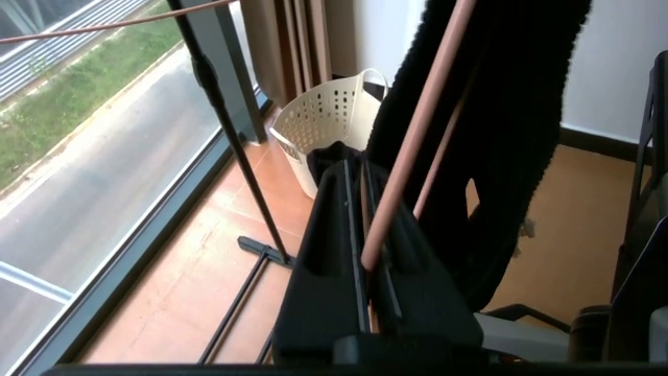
What distance separates point (311,53) from the camera in centimeters? Reply in plain English.
Answer:
I'd say 134.0 centimetres.
I want to know how far point (603,245) is from the camera. I need it in centimeters. Reply in plain English.
Answer:
Point (603,245) sits about 118.1 centimetres away.
Point (23,319) or point (571,231): which one is nearer the camera? Reply in plain English.
Answer:
Looks like point (23,319).
Order point (335,53) and point (111,124) by distance to the camera: which is closest? Reply in plain English.
Answer:
Point (111,124), by the look of it.
Depth estimate for point (579,303), please. I need it in centimeters. Reply in plain English.
Answer:
Looks like 107.7 centimetres.
